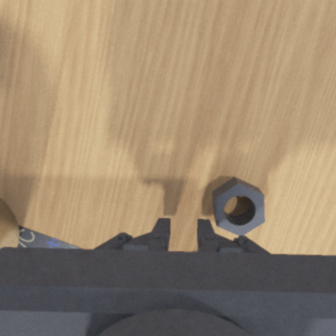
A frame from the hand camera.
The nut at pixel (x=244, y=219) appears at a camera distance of 173 mm.
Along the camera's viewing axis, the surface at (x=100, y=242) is 189 mm out.
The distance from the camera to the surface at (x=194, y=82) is 165 mm.
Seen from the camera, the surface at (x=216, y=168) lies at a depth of 175 mm.
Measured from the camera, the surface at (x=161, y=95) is 168 mm away.
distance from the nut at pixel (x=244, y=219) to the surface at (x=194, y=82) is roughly 77 mm
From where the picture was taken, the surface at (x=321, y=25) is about 155 mm away.
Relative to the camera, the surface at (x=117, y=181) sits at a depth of 180 mm.
